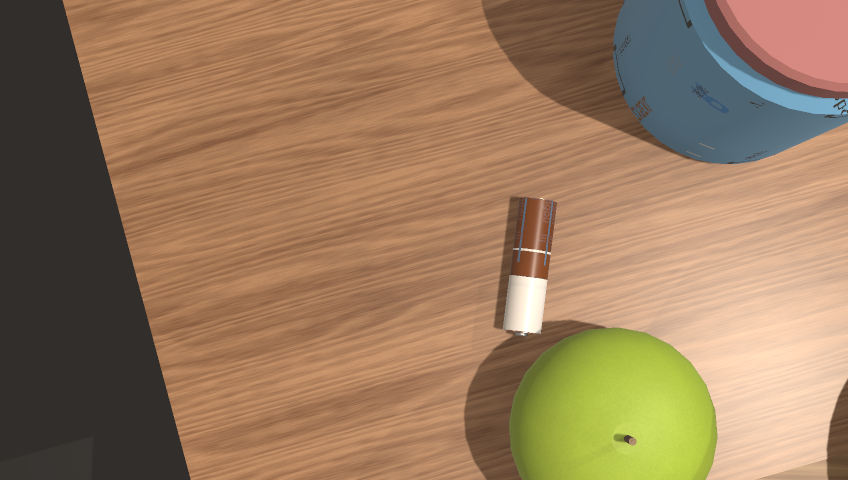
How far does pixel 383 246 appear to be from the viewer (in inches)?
20.31

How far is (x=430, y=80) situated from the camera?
0.52m

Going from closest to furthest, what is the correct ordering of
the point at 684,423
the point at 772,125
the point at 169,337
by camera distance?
the point at 772,125, the point at 684,423, the point at 169,337

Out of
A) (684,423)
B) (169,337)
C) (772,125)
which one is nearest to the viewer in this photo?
(772,125)

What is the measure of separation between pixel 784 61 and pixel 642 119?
0.14m

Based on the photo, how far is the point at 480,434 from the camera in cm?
51.2

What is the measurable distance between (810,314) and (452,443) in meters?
0.14

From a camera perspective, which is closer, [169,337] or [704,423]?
[704,423]

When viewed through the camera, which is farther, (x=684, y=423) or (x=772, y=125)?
(x=684, y=423)

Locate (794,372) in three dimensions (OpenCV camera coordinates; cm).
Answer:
(14.0, 5.0, 51.5)

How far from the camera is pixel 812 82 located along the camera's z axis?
370 mm

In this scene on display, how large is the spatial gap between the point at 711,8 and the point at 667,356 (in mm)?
135

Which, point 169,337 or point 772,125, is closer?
point 772,125

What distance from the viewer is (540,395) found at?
1.512 feet

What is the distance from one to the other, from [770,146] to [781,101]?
75 millimetres

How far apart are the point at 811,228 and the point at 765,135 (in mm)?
95

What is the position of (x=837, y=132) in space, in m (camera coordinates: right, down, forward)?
(0.158, -0.041, 0.521)

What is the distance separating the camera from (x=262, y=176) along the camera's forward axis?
517mm

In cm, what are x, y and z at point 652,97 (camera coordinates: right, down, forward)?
(8.0, -5.0, 47.5)

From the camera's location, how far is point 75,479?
123.1cm

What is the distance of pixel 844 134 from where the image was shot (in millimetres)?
521

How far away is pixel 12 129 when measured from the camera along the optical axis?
124.8 centimetres

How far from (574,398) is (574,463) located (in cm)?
2.1
